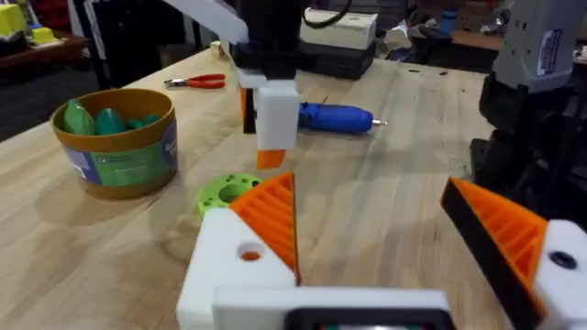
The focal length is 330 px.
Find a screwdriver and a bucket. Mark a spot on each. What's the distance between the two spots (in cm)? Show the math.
Screwdriver: at (335, 118), depth ≈ 55.6 cm
Bucket: at (123, 161), depth ≈ 38.6 cm
Gap in the image plane ≈ 27.8 cm
Depth gap = 55.6 - 38.6 = 17.0 cm
Total distance = √(gap in the image plane² + depth gap²) = √(27.8² + 17.0²) = 32.6 cm
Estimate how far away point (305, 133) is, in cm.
58.0
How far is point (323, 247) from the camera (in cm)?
37.0
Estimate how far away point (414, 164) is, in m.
0.51
